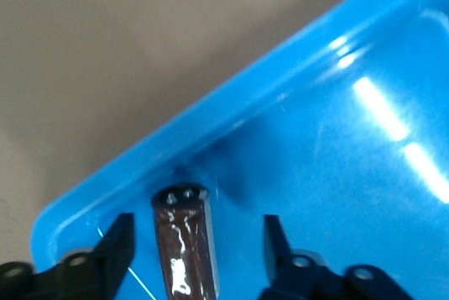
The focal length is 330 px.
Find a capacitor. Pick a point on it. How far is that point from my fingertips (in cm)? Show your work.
Where the fingertips would meet: at (197, 241), depth ≈ 16.4 cm
Capacitor: at (186, 246), depth ≈ 14.6 cm
Forward = object depth - fingertip depth = 14.6 - 16.4 = -1.8 cm
Right of the fingertips ≈ -0.4 cm
Down from the fingertips ≈ -0.4 cm
Straight-line distance = sqrt(forward^2 + right^2 + down^2) = sqrt((-1.8)^2 + (-0.4)^2 + (-0.4)^2) = 1.9 cm
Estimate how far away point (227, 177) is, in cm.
17.2
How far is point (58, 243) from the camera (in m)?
0.168
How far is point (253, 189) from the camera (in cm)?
17.3
